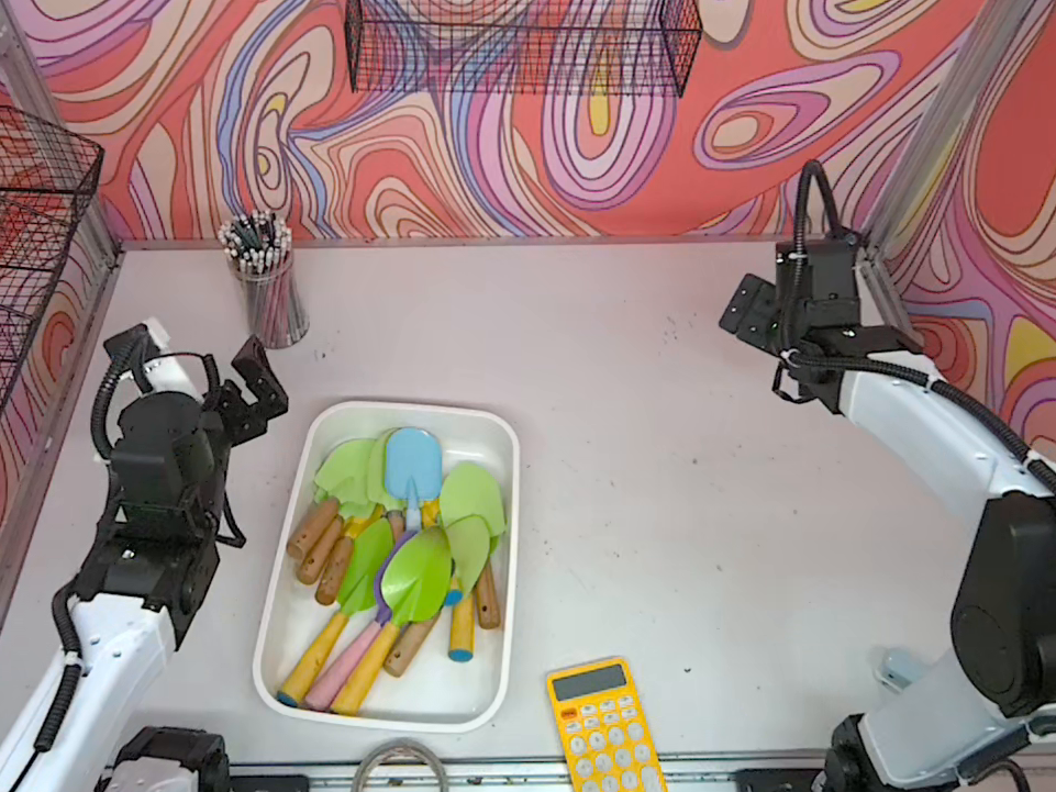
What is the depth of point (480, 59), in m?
1.036
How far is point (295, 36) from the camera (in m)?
1.010
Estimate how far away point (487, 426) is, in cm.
95.3
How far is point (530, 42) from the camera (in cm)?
103.0
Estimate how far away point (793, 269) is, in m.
0.705
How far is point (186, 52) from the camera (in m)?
1.023
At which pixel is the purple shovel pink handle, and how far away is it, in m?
(325, 691), 0.800 m
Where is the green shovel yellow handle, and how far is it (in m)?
(414, 582), 0.850 m
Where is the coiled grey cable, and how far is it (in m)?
(362, 762), 0.765 m
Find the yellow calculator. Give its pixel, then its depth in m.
(615, 773), 0.769 m
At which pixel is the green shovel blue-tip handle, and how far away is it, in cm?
(469, 548), 90.0 cm
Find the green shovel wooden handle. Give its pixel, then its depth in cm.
(352, 480), 94.7 cm
